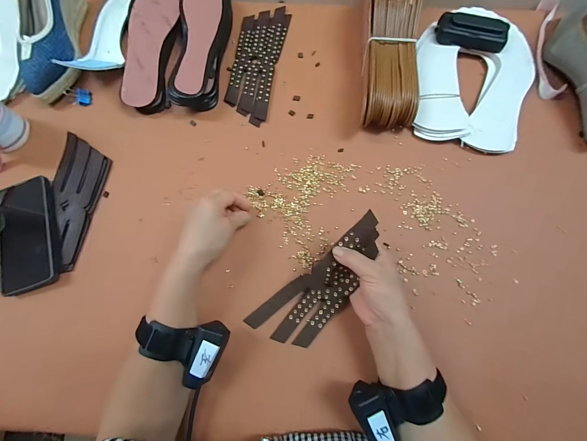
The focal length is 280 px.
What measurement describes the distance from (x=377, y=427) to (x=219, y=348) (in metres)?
0.18

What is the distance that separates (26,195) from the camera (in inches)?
15.75

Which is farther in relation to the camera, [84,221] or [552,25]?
[552,25]

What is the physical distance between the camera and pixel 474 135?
0.41 meters

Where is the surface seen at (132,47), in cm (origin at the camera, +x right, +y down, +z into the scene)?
(-25.9, -27.8, 44.7)

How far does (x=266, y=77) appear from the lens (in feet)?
1.50

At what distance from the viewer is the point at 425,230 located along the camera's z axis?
40.1 centimetres

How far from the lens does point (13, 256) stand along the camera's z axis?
38.4 centimetres

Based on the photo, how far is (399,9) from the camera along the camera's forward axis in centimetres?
40.7

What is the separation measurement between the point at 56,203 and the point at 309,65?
448 millimetres

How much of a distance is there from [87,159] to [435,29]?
599mm

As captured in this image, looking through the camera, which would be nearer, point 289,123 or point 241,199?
point 241,199

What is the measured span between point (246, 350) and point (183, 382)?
81mm

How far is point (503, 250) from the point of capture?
38.9cm

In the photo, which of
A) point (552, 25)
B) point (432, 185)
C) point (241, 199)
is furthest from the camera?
point (552, 25)

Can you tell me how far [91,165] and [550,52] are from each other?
0.75 m

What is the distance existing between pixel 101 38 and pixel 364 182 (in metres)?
0.51

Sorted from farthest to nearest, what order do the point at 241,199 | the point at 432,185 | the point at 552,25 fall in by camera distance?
the point at 552,25 > the point at 432,185 > the point at 241,199

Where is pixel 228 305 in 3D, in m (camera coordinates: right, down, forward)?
(-0.088, 0.115, 0.378)

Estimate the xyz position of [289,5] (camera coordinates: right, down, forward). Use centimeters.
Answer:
(-0.7, -38.4, 49.7)

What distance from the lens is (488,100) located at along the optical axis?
0.43 m

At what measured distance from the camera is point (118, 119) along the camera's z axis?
17.60 inches

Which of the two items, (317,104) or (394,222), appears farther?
(317,104)
